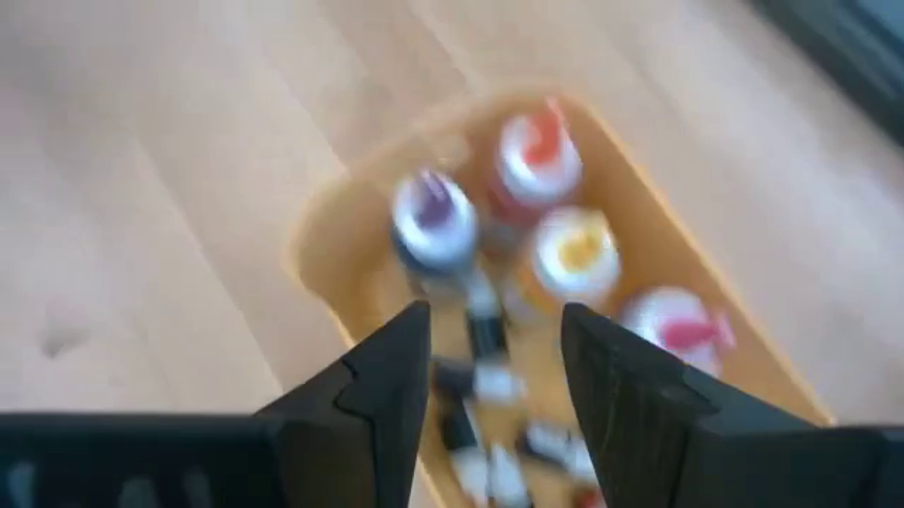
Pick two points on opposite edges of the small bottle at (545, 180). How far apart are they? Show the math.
True span ≈ 3.2 cm
Endpoints: (496, 167), (575, 189)
Span in the image = √((575 − 496)² + (189 − 167)²) = 82 px
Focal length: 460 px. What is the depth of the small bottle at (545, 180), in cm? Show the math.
Depth = focal length × true span ÷ span in the image = 460 × 3.2 ÷ 82 = 18.0 cm
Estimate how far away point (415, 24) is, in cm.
30.3
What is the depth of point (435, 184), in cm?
16.6
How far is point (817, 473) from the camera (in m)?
0.040
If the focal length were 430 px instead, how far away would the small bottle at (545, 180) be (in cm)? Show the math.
Depth = focal length × true span ÷ span in the image = 430 × 3.2 ÷ 82 = 16.8 cm
